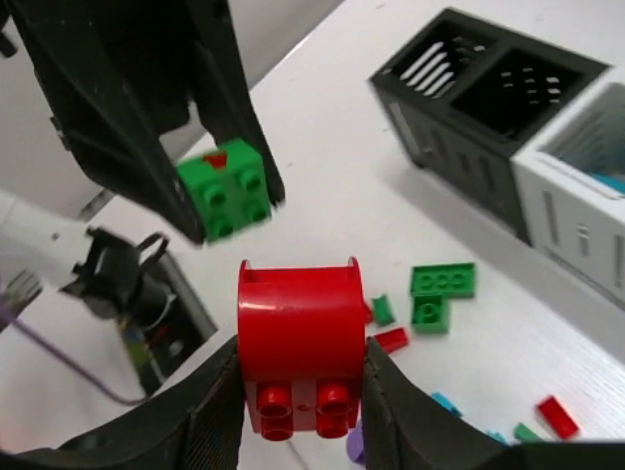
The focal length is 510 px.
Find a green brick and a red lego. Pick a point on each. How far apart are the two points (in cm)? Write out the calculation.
Green brick: at (229, 195), depth ≈ 20.3 cm
Red lego: at (298, 314), depth ≈ 12.9 cm
Difference across the image ≈ 5.4 cm
Depth difference = 20.3 - 12.9 = 7.4 cm
Distance = √(difference across the image² + depth difference²) = √(5.4² + 7.4²) = 9.2 cm
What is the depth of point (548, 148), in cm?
38.2
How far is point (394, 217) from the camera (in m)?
0.58
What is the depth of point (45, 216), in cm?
51.9
